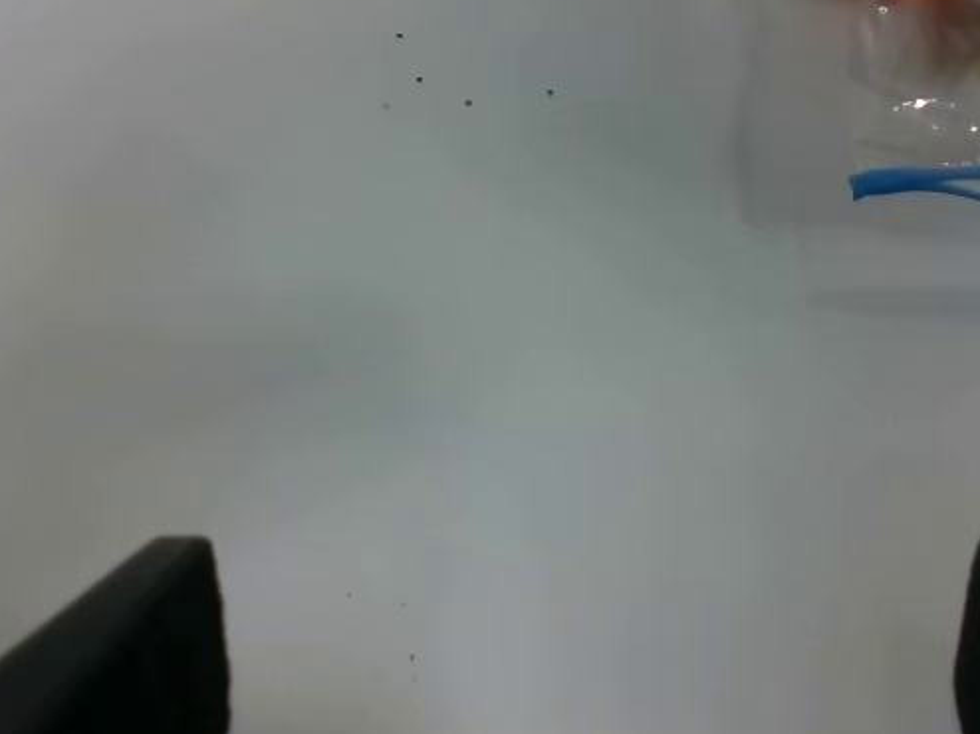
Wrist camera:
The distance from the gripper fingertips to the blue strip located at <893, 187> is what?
414 millimetres
